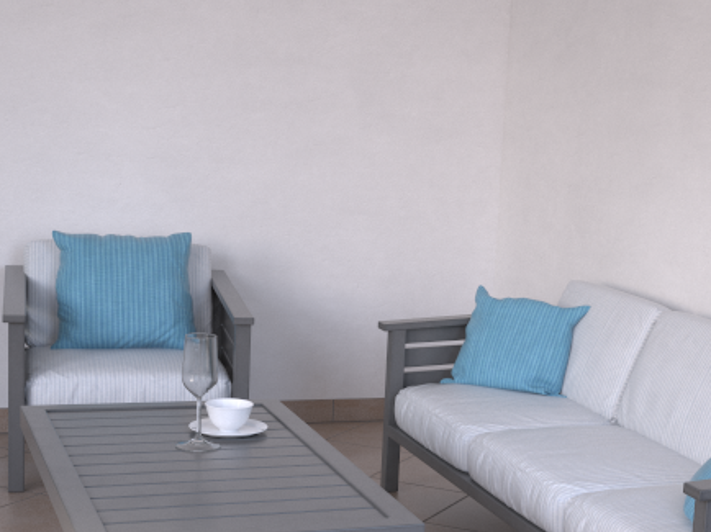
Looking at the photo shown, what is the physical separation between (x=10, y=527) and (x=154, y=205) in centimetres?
162

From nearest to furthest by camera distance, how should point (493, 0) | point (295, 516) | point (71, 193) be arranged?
point (295, 516) → point (71, 193) → point (493, 0)

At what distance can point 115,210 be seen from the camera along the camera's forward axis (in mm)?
5702

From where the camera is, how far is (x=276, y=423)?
4.00 meters

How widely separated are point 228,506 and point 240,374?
1.82 m

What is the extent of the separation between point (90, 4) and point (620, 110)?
199 centimetres

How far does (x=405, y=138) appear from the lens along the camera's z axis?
600 cm

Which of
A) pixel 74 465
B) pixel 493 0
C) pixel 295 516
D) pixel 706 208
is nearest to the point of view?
pixel 295 516

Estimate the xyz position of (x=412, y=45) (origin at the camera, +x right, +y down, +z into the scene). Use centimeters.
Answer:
(23, -89, 596)

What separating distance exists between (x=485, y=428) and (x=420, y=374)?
27.2 inches

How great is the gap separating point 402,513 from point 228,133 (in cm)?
289

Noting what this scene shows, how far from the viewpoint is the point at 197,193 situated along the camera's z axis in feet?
19.0

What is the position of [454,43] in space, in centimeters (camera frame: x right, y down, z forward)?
(41, -91, 602)

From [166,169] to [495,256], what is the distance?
1427 millimetres

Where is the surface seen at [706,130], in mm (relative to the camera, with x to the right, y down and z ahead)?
(1115, -435, 4560)

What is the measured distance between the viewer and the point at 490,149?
612cm

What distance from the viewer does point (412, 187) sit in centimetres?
604

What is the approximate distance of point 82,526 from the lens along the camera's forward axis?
301 centimetres

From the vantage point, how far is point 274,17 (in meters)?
5.78

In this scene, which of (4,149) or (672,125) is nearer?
(672,125)

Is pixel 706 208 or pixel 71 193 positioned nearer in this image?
pixel 706 208

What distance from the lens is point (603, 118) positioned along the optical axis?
5248mm

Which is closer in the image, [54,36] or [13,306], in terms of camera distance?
[13,306]
